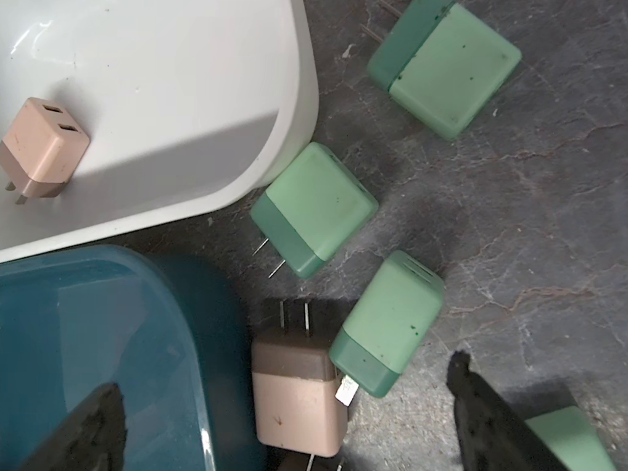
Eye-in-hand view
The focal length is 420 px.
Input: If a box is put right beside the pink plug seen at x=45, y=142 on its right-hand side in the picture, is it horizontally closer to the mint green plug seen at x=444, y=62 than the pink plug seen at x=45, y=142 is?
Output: yes
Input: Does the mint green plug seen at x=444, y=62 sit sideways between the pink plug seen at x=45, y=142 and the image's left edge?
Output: no
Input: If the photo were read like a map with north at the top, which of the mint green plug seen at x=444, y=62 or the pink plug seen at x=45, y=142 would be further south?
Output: the pink plug
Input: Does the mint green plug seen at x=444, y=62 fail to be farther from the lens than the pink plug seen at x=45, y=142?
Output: yes
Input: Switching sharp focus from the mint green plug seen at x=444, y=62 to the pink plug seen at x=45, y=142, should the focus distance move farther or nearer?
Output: farther
